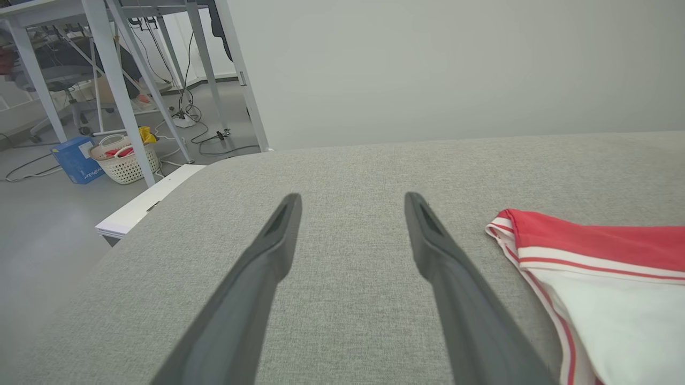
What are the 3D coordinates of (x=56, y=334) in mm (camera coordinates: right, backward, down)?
(-261, -219, 139)

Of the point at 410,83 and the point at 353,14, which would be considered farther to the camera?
the point at 410,83

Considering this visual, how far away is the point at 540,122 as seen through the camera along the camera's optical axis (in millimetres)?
600

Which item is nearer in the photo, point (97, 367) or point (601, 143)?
point (97, 367)

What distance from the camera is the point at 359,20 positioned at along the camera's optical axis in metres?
0.540

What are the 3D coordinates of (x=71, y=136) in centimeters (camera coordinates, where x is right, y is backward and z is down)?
(-205.3, -188.8, -35.6)

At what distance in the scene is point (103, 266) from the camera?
0.956ft

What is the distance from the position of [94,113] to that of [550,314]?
9.898 ft

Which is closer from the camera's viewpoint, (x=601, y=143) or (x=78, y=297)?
(x=78, y=297)

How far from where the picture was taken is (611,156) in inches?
12.92

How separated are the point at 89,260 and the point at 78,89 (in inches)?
76.18

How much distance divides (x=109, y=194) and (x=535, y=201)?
62.84 inches

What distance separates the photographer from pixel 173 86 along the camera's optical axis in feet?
7.986

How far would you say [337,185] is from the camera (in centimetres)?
34.0

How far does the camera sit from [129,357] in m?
0.193

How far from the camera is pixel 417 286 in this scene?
0.688 feet

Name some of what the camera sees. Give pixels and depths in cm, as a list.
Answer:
- garment [604,267]: 18.5 cm
- white basket [126,160]: 116.0 cm

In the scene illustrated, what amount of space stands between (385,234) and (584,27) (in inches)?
23.84
